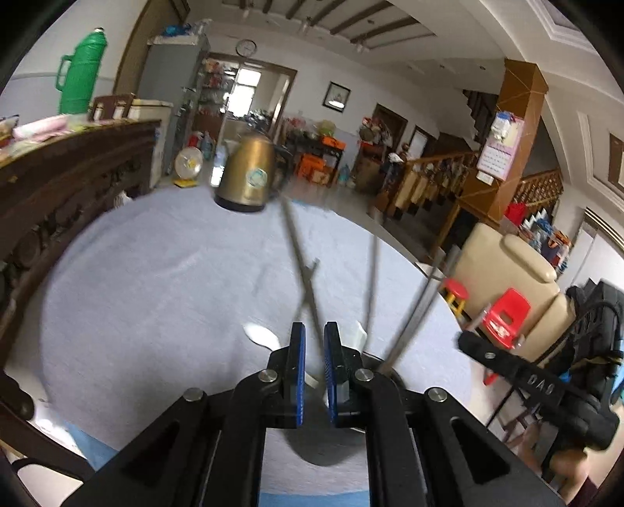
Tell me how far it is between the beige sofa at column 507, row 273 and the brass kettle at column 247, row 180. Report lengths in metres. Just the number. 1.929
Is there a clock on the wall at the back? Yes, a round one is up on the back wall.
Taking depth into account, what's the distance between the red chair at column 507, row 316 and the white spoon at column 262, row 336? Report lengths in metres. Just the number. 1.863
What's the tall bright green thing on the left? It's a green jug or flask with a handle on its side.
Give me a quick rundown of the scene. It's a cluttered home interior seen past a black two-jaw gripper, with a big grey-covered surface in front holding a kettle and some utensils. Behind it are a staircase with wooden railings, beige padded seating and a doorway into another room. A second black device is partly in view at the right, with a hand near it.
